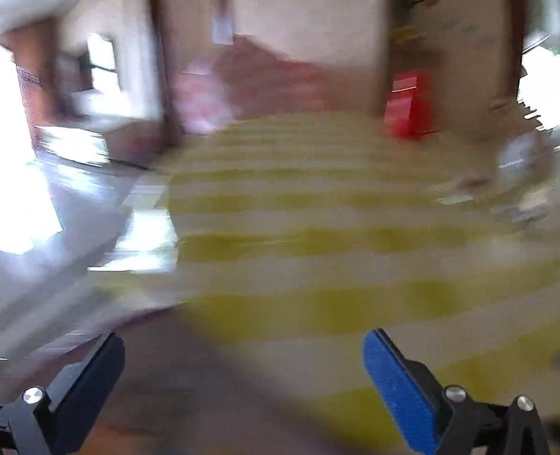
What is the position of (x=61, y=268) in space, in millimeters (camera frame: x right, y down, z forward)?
(-1362, 231, 1435)

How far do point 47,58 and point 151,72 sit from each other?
3.07m

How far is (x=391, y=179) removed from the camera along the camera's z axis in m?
0.58

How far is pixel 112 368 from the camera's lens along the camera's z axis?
3.38 inches

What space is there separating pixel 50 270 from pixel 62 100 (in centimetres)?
406.1

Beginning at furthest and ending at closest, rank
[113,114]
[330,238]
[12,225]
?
1. [113,114]
2. [12,225]
3. [330,238]

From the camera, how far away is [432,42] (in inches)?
51.81

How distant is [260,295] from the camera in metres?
0.29

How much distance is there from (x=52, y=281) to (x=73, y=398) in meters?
1.82

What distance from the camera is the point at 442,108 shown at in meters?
1.50

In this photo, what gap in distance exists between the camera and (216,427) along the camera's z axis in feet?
0.65

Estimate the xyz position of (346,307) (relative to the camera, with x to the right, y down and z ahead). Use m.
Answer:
(0.068, 0.078, 0.279)

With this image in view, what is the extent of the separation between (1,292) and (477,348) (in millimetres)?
2195

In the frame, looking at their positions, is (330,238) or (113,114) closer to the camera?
(330,238)

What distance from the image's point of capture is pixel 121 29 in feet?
7.27

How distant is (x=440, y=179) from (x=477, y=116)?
4.201ft

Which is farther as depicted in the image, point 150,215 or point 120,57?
point 120,57

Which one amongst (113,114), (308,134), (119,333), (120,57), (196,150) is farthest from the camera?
(113,114)

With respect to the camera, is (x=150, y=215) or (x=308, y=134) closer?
(x=150, y=215)

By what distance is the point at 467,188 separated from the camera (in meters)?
0.59

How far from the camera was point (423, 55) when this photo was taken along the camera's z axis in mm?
1374

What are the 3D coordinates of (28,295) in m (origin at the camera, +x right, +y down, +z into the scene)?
(-1.471, 0.370, 1.205)

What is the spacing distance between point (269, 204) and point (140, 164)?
2.89 metres
